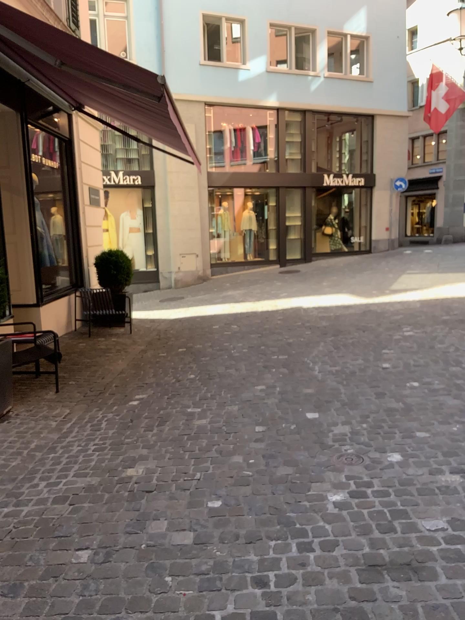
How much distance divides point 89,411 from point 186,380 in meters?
1.02

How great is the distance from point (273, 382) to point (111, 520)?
2340 millimetres

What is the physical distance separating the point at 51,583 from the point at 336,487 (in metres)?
1.39

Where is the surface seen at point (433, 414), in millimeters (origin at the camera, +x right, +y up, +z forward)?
(1366, -723, 3535)

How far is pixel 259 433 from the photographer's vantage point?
3.46 m

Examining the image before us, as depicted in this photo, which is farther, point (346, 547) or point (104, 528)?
point (104, 528)

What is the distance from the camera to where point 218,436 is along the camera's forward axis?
347 cm

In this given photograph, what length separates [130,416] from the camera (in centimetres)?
404

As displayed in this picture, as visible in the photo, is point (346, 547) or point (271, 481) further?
point (271, 481)

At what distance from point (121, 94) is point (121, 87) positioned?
88 mm

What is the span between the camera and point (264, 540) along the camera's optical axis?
2246 mm

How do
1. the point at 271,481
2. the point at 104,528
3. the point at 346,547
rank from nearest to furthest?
the point at 346,547, the point at 104,528, the point at 271,481

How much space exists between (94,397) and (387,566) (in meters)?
3.22

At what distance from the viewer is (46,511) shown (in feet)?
8.74

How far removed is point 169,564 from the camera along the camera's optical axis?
2.12 metres

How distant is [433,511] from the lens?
236cm

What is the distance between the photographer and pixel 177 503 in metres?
2.60

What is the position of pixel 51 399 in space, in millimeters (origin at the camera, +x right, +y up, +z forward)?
(-1642, -822, 4656)

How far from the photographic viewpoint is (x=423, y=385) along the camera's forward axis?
13.6ft

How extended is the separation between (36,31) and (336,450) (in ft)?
12.0

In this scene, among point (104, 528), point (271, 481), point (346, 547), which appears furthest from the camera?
point (271, 481)

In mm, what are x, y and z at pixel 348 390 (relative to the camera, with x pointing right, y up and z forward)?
(937, -664, 4207)
